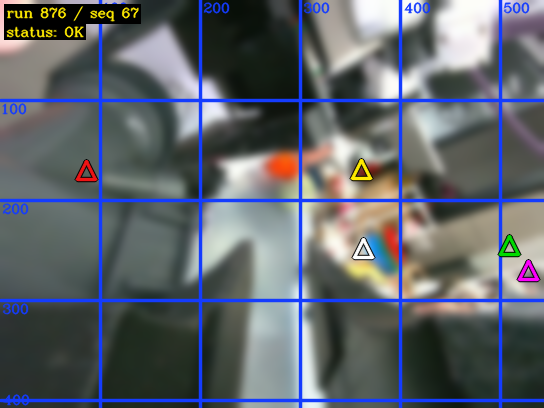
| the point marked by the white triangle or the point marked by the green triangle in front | point marked by the white triangle |
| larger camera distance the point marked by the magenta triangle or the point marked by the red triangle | point marked by the magenta triangle |
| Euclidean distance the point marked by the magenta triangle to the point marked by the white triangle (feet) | 5.4 |
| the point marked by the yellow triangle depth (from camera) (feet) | 16.9 |
